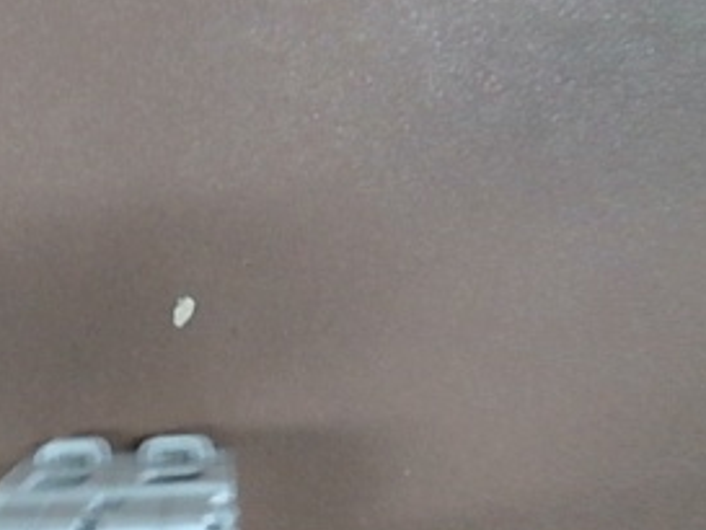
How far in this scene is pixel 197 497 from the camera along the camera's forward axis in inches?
5.46

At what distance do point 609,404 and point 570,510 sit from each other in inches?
0.77

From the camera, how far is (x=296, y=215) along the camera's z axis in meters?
0.17

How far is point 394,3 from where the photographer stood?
6.48 inches

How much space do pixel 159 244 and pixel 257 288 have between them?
0.02 metres

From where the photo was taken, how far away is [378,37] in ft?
0.54

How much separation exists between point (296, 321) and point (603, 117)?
0.06 metres

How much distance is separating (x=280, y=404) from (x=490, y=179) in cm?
5.0

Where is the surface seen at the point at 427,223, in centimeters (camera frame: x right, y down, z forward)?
(1.2, -0.6, 16.9)

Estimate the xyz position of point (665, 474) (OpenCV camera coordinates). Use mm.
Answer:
(53, 36, 179)

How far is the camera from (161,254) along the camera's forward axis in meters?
0.16

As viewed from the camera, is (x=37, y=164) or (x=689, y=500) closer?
(x=37, y=164)

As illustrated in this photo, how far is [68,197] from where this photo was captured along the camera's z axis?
0.16m

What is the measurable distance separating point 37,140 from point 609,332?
0.10m

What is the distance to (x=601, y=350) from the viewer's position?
175 mm

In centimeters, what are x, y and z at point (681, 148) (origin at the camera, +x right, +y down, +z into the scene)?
(5.2, -1.8, 17.3)

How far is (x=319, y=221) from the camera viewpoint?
0.17m

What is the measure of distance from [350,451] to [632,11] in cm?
8.3

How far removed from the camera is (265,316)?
16.8 cm
